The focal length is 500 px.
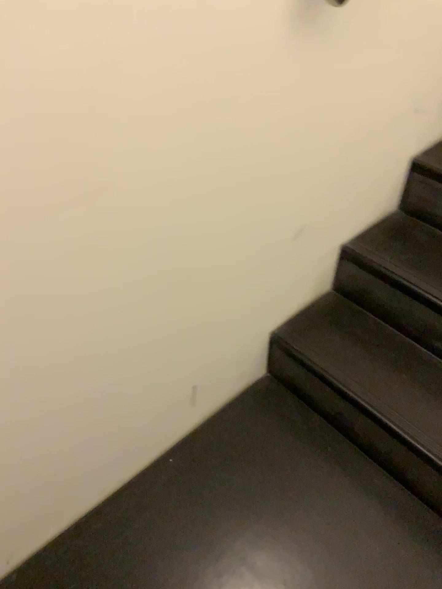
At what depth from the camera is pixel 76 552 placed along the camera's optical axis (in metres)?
1.13

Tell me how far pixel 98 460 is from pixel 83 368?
32 cm

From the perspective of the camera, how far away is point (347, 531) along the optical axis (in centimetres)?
116

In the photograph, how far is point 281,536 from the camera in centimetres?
115

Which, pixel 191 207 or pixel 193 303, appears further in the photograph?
pixel 193 303

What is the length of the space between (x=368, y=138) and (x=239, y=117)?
483mm

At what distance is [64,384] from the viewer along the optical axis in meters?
0.90

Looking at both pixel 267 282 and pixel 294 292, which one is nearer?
pixel 267 282

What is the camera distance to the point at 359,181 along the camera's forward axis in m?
1.29

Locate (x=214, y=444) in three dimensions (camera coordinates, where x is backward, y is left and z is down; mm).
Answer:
(-1326, 16, 417)

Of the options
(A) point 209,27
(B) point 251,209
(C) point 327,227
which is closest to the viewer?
(A) point 209,27

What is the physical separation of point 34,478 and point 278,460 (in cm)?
61

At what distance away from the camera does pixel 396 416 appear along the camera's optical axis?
1180 millimetres

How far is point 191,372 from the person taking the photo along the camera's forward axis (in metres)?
1.20

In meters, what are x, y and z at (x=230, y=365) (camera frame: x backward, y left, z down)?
(-1.32, -0.03, 0.21)

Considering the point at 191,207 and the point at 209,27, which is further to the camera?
the point at 191,207

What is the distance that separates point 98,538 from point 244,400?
515mm

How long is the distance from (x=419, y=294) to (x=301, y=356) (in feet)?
1.12

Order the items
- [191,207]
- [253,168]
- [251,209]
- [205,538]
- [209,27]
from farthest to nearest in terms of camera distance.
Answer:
[205,538], [251,209], [253,168], [191,207], [209,27]

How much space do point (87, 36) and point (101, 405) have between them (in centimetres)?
69

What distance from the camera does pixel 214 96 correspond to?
781mm

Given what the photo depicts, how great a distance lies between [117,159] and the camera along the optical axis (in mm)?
719

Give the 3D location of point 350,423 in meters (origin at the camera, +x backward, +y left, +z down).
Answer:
(-1.29, -0.34, 0.35)
